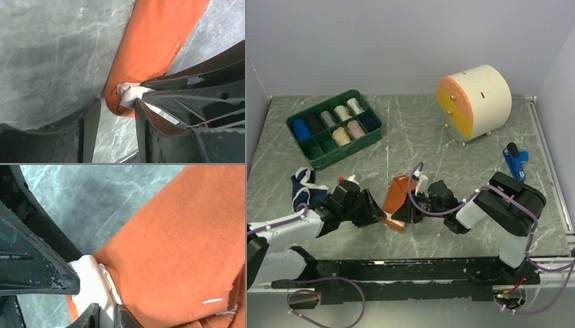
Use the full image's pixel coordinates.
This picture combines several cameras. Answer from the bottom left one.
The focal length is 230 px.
Prompt: is it lined up with the orange cloth at <201, 244> within 1.8 inches or not
True or false?
Response: false

